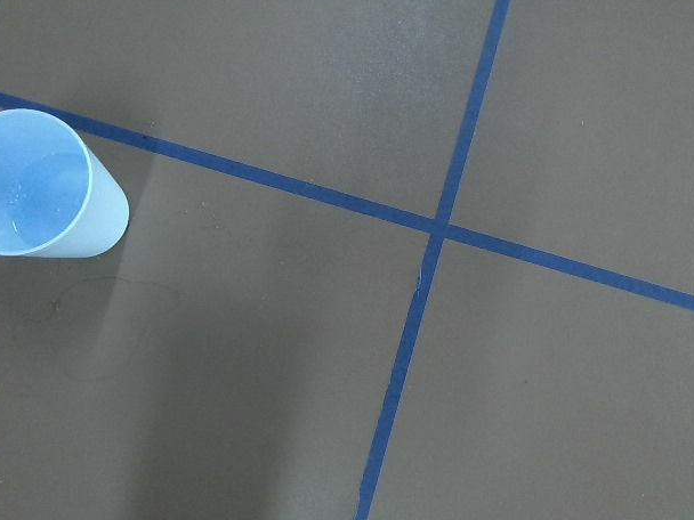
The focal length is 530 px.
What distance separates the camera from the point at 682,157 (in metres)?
0.383

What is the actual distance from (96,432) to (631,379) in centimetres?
36.0

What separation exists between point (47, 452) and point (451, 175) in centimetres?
32.4

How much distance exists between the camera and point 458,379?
35.5cm

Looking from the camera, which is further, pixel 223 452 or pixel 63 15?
pixel 63 15

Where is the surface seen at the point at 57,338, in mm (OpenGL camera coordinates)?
(-189, -51, -344)

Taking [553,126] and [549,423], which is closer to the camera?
[549,423]

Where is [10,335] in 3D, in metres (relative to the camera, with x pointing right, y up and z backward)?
(-0.219, -0.049, -0.343)

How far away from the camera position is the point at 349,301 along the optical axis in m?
0.358

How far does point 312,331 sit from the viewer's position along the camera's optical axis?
1.161ft

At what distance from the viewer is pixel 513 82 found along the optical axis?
1.255 ft

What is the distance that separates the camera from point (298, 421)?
1.137 ft

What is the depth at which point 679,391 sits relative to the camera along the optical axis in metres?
0.362

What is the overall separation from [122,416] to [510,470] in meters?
0.258

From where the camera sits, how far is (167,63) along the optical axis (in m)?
0.370

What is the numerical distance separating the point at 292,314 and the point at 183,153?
13.4 cm

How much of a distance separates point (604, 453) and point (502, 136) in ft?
0.756

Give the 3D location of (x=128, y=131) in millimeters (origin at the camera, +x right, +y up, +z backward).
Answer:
(-150, 88, -362)

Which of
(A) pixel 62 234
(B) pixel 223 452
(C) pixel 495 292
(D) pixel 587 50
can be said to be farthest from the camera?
(D) pixel 587 50

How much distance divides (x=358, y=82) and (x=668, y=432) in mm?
326

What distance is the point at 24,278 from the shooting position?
348mm

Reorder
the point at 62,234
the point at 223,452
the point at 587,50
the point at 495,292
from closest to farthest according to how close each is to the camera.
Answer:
the point at 62,234 < the point at 223,452 < the point at 495,292 < the point at 587,50

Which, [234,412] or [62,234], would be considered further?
[234,412]
